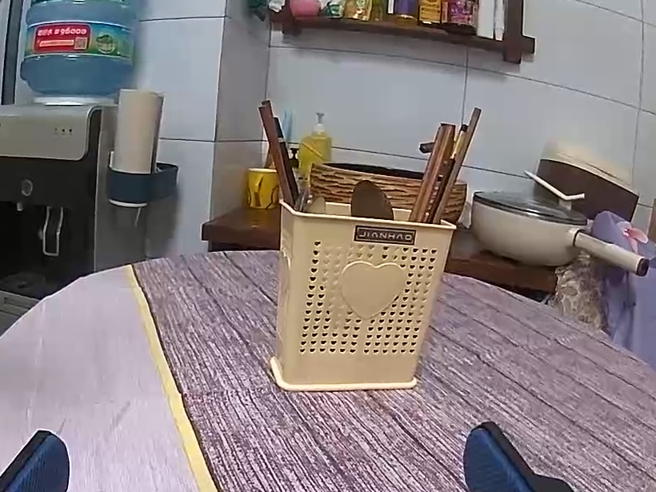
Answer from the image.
**the cream perforated utensil holder at [358, 285] how wide**
13.5 cm

**Quick one: the pot at [518, 227] or the cream perforated utensil holder at [358, 285], which is farther out from the camera?**
The pot

**What is the direct line distance between the pot at [518, 227] and the cream perforated utensil holder at [358, 285]?**
70.3 cm

